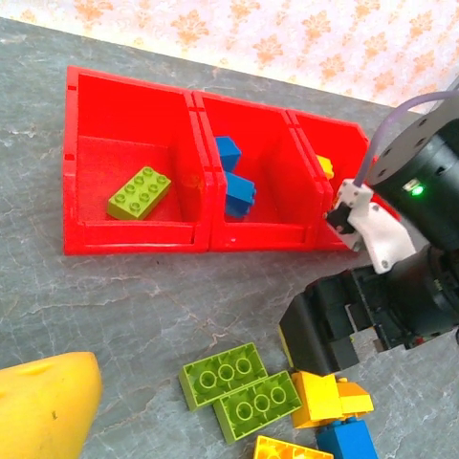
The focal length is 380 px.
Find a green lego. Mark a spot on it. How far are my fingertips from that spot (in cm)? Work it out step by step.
Where the fingertips would meet: pixel (281, 369), depth ≈ 9.4 cm
Green lego: pixel (256, 405), depth ≈ 30.2 cm
Ahead = object depth - fingertip depth = 30.2 - 9.4 = 20.8 cm
Right of the fingertips ≈ -1.7 cm
Down from the fingertips ≈ 10.7 cm
Straight-line distance = √(ahead² + right² + down²) = √(20.8² + (-1.7)² + 10.7²) = 23.5 cm
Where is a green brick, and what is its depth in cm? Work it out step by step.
Location: (138, 198)
Edge pixels: (126, 184), (151, 209)
Apparent span = √((151 - 126)² + (209 - 184)²) = 35 px
Real span ≈ 3.5 cm
Distance from the camera = focal length × real span / apparent span = 380 × 3.5 / 35 = 38.0 cm
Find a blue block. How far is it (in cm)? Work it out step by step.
Location: (348, 440)
Edge pixels: (316, 437), (370, 437)
Apparent span = 370 - 316 = 54 px
Real span ≈ 4.4 cm
Distance from the camera = focal length × real span / apparent span = 380 × 4.4 / 54 = 31.0 cm
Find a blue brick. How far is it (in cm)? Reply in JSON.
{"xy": [241, 190], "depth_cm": 41.0}
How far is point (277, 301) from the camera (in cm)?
38.6
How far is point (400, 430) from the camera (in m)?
0.353
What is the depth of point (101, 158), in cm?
40.1
